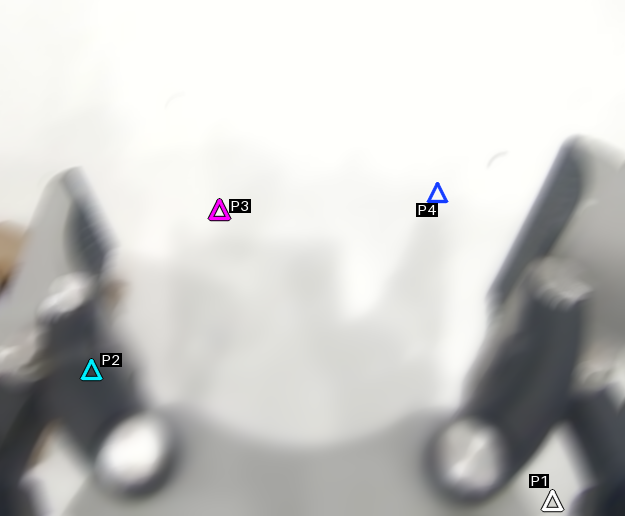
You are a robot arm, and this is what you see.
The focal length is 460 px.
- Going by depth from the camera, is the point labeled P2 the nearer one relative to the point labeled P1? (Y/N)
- Y
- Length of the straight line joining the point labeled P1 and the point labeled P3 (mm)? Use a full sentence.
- A straight line from the point labeled P1 to the point labeled P3 would be 181 mm long.
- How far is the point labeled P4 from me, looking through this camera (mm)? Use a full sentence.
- The point labeled P4 lies at roughly 223 mm from the camera.
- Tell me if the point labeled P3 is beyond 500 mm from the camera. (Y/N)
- N
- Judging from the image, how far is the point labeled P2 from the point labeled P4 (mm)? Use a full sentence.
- From the point labeled P2 to the point labeled P4 it is 184 mm.
